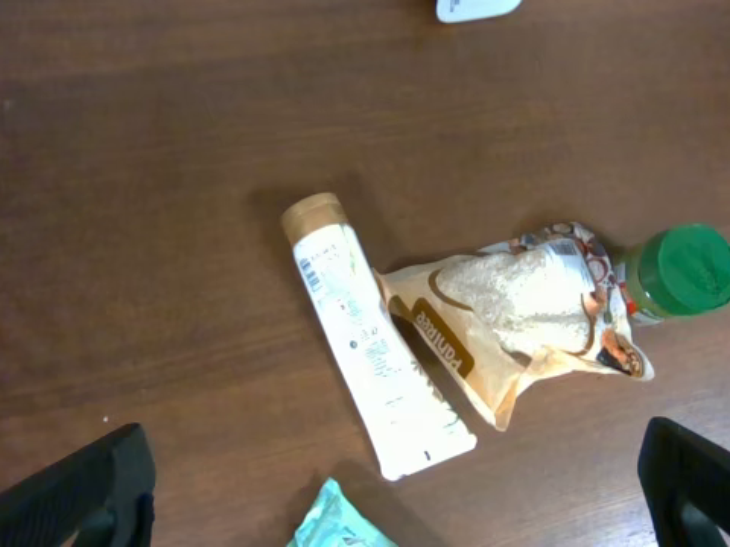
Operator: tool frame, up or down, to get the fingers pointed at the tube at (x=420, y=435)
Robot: down
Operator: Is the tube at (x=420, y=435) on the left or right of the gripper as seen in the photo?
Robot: right
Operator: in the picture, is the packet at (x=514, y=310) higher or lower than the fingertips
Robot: higher
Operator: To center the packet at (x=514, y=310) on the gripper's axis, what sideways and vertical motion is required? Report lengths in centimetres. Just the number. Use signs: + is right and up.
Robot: 8.9, -12.3
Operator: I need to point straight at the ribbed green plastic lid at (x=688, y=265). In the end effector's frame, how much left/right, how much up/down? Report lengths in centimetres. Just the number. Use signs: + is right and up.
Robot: 20.8, -7.7
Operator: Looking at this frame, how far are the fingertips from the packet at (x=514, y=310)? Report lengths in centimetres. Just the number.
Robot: 30.4
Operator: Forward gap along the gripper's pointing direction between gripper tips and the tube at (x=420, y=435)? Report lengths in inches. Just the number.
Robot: 7.2
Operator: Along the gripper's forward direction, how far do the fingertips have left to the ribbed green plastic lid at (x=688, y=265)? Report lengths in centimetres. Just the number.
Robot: 25.0
